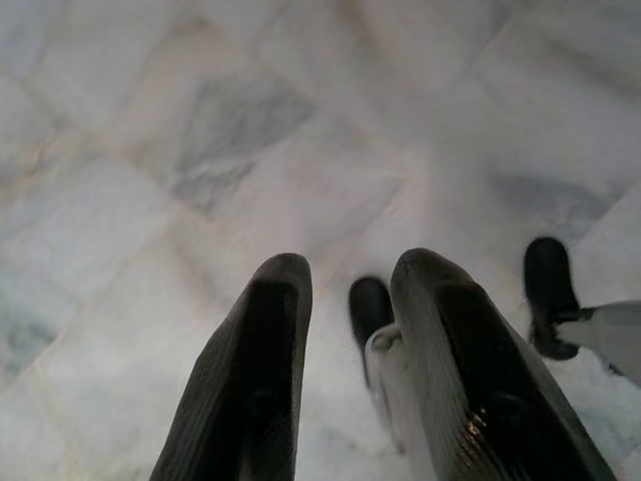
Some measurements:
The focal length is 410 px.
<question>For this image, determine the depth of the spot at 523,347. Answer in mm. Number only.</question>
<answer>71</answer>
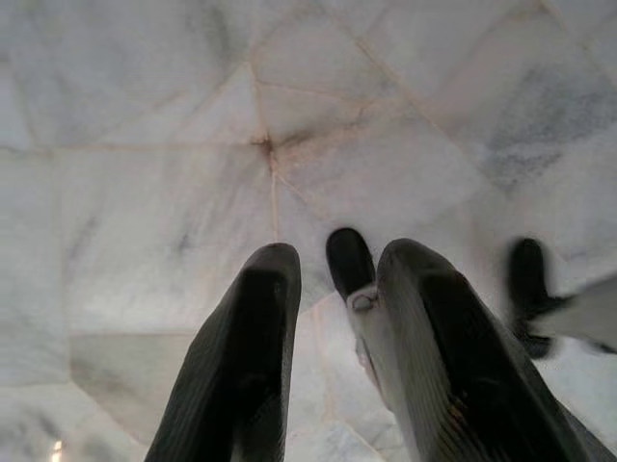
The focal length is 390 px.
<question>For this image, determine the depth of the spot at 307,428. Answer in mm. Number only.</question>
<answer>684</answer>
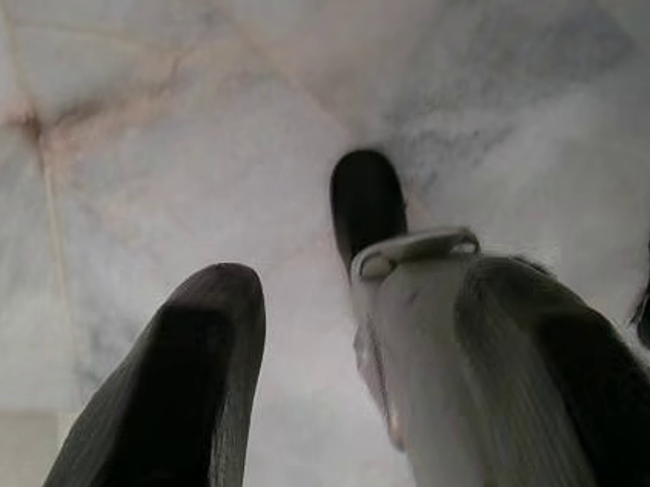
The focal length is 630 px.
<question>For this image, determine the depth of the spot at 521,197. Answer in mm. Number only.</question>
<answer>627</answer>
